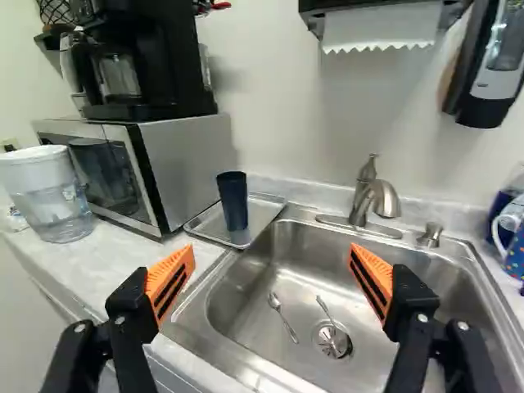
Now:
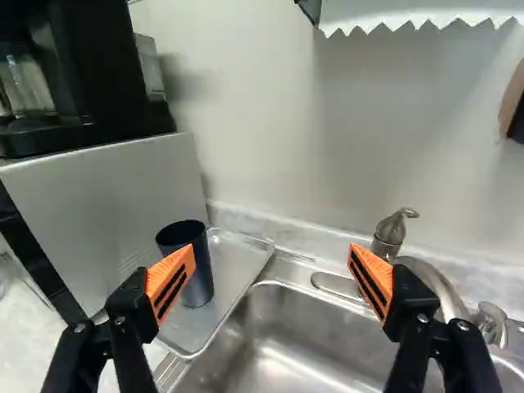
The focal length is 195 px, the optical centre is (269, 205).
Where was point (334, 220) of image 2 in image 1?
[331, 178]
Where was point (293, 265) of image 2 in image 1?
[302, 211]
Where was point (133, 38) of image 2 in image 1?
[198, 47]
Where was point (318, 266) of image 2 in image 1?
[319, 211]
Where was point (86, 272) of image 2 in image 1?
[172, 199]
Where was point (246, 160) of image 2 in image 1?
[267, 135]
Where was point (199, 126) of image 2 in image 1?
[231, 110]
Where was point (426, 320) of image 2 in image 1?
on the gripper
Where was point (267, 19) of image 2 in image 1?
[286, 35]
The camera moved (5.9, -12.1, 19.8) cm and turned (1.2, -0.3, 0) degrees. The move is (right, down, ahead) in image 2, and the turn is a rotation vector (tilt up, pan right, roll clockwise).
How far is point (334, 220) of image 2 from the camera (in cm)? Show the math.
Same point in image 1: (331, 178)
Lens distortion: small
Corrected for the turn = (331, 178) rotated by (-1.2, 0.3, 0) degrees = (332, 182)
Parallax in y = 182 − 220 = -38 px
Pixels from centre = 182 − 205 = -23 px
Depth = (focal length × move down − pixels from centre × move ahead) ÷ parallax = (195 × (-12.1) − (-23) × 19.8) ÷ (-38) = (-2359.5 − (-455.4)) ÷ (-38) = -1904.1 ÷ (-38) = 50.1 cm
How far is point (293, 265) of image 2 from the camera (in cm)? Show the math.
Same point in image 1: (302, 211)
Lens distortion: small
Corrected for the turn = (302, 211) rotated by (-1.2, 0.3, 0) degrees = (303, 215)
Parallax in y = 215 − 265 = -50 px
Pixels from centre = 215 − 205 = 10 px
Depth = (focal length × move down − pixels from centre × move ahead) ÷ parallax = (195 × (-12.1) − 10 × 19.8) ÷ (-50) = (-2359.5 − 198) ÷ (-50) = -2557.5 ÷ (-50) = 51.1 cm
